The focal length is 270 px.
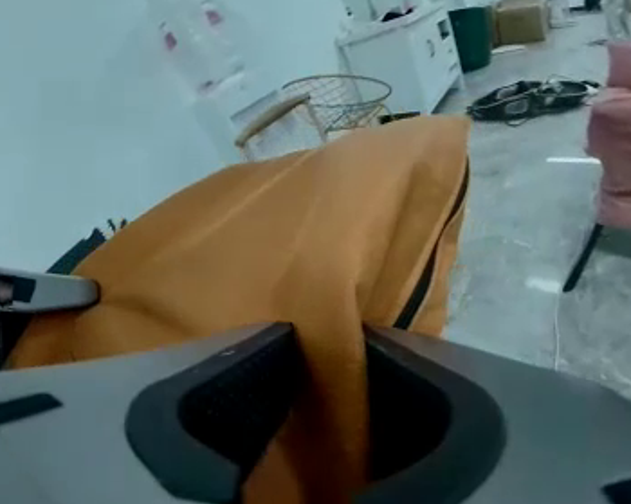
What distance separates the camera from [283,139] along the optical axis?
1095 millimetres

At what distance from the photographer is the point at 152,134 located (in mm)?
979

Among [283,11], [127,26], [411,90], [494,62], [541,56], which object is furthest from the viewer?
[494,62]

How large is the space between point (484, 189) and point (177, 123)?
1.428 metres

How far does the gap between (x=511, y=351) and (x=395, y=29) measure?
5.436 feet

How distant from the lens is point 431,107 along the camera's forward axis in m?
1.552

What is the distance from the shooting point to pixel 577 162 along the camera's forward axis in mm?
929

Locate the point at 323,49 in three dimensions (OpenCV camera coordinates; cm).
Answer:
(4.6, -126.4, 141.3)

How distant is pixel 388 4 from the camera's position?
150.9 centimetres

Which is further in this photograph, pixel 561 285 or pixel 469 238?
pixel 469 238

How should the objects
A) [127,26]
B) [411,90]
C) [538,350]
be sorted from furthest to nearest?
[411,90]
[127,26]
[538,350]

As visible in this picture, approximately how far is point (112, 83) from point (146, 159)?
34.4cm

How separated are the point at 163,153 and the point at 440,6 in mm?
2237

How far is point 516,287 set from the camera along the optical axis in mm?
787

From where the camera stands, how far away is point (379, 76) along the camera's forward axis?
4.956 feet

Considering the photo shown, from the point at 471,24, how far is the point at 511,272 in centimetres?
247.2

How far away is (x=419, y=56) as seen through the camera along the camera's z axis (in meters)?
1.336

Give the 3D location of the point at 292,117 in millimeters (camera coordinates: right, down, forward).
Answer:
(-103, -581, 1092)

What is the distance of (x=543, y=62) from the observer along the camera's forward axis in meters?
1.701

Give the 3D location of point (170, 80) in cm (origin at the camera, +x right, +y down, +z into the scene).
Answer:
(-64.2, -71.1, 94.5)

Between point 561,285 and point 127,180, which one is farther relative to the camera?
point 127,180

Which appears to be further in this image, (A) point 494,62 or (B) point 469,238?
(A) point 494,62

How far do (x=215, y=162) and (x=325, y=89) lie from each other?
0.837 m
